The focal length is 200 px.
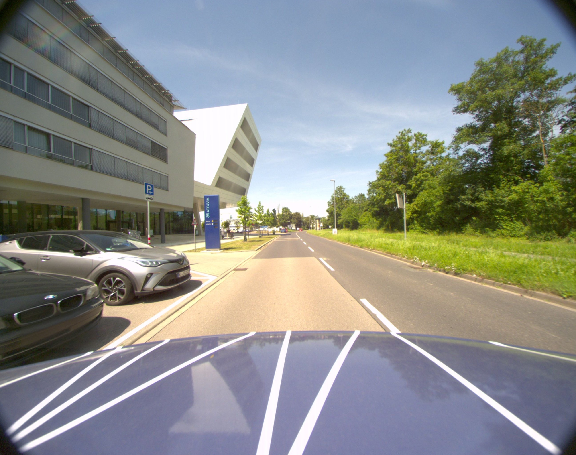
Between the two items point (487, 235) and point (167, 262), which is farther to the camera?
point (487, 235)

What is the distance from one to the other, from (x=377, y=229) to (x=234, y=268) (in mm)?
37862

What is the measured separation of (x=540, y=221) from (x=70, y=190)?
1351 inches

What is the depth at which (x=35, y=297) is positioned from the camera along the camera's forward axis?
2540mm

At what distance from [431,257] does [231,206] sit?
49748 mm

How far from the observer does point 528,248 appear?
10258 mm

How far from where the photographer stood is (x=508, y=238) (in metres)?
16.0

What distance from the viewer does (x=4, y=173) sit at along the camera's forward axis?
11274 mm

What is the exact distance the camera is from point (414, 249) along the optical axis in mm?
9528

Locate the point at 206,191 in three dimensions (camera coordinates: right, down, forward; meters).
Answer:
(-15.04, -6.62, 37.34)

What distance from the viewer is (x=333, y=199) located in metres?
77.9

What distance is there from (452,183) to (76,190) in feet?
120

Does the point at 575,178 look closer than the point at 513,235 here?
Yes

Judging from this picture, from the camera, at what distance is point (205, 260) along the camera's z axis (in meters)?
10.7

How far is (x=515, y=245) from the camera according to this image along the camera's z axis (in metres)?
11.8

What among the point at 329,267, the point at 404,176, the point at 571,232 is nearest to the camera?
the point at 329,267

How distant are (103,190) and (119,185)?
1551 millimetres

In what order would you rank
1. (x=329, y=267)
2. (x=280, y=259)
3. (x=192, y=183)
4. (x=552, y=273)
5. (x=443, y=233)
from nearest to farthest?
(x=552, y=273)
(x=329, y=267)
(x=280, y=259)
(x=443, y=233)
(x=192, y=183)

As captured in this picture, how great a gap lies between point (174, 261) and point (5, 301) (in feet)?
9.13

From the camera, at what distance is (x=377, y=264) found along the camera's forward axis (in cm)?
905

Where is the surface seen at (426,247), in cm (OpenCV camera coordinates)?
(628, 94, 916)

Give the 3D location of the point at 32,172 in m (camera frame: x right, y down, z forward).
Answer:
(-15.48, -3.30, 12.41)

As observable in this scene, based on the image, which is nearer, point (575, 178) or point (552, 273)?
point (552, 273)
